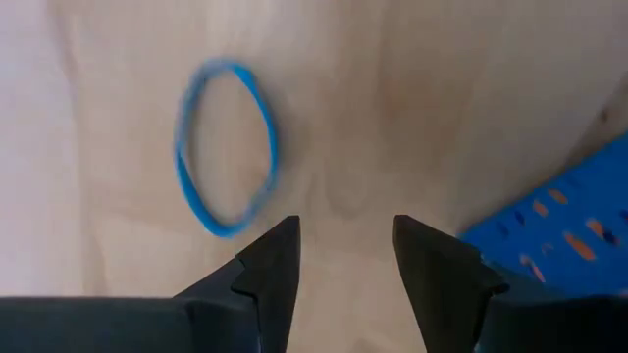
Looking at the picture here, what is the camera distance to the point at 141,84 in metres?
0.115

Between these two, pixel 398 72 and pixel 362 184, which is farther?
pixel 362 184

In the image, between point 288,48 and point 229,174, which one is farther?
point 229,174

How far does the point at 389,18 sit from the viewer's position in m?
0.099

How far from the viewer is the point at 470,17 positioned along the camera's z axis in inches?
3.84

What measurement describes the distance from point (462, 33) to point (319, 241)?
0.321 ft

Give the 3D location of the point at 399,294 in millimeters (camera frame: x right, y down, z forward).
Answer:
(41, 57, 158)

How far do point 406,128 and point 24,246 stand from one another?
19.3 cm

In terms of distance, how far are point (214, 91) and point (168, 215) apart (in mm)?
63

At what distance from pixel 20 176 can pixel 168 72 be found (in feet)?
0.296

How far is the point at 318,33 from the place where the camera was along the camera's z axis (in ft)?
0.337

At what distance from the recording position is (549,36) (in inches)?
3.89

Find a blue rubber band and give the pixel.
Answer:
(226, 147)

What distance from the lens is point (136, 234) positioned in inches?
5.90

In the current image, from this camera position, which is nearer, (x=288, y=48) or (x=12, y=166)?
(x=288, y=48)

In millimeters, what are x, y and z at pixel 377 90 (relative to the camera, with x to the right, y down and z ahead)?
(21, -31, 110)

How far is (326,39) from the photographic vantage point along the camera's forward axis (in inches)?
4.07

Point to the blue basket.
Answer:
(559,226)

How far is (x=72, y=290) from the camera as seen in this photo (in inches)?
6.81
